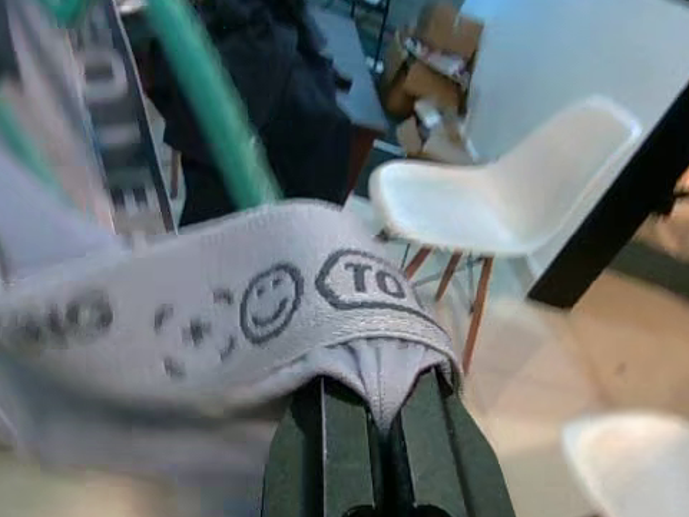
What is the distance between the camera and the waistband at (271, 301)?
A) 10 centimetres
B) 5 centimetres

A) 10 centimetres

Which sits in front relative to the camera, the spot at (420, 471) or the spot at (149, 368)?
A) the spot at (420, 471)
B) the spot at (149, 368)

A) the spot at (420, 471)

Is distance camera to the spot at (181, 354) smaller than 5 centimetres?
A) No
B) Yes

A) No

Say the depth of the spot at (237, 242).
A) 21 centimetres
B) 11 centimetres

B) 11 centimetres

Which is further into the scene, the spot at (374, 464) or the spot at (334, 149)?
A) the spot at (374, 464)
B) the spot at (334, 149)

B) the spot at (334, 149)

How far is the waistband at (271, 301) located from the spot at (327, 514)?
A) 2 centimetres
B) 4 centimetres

B) 4 centimetres

